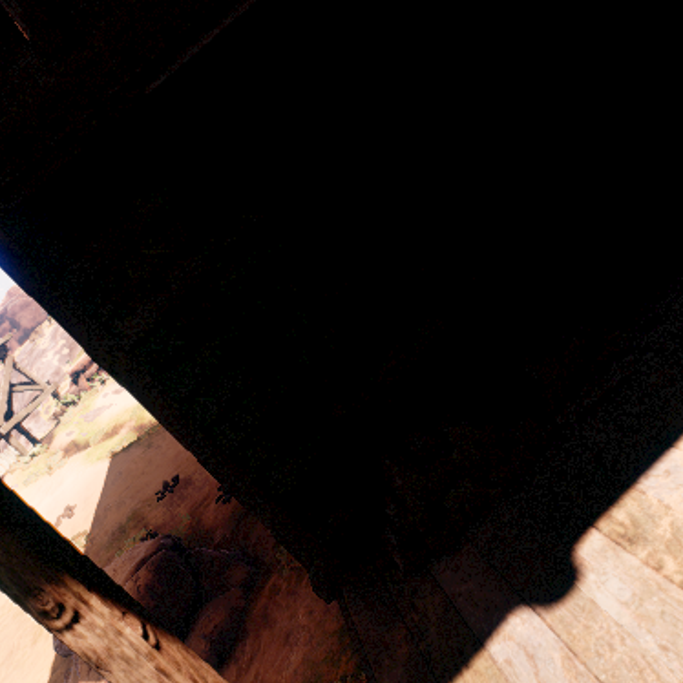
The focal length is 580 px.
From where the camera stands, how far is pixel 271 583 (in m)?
6.65

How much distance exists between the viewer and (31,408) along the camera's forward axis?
1952 cm

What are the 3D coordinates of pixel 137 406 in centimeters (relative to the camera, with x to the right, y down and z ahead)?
(-607, 180, 1727)

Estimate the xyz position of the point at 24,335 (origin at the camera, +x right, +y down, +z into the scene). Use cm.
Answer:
(-2683, -81, 4835)

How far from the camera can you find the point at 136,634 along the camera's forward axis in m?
1.71

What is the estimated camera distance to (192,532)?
9726 mm

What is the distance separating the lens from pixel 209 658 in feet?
20.2

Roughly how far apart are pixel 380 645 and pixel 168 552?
480cm

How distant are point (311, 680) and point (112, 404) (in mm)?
15669

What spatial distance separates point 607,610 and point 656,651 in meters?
0.24

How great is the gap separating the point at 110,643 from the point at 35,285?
7.08 feet

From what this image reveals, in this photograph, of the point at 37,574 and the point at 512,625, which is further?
the point at 512,625

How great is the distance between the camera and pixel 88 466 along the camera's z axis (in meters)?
15.6

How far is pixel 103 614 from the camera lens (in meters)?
1.67

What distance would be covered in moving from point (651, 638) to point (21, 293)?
55.2 m

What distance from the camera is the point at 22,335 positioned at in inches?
1900

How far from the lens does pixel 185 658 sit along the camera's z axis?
1.83m

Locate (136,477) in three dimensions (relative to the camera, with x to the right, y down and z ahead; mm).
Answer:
(-4554, 2887, 12976)

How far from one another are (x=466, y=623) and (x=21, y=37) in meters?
2.90
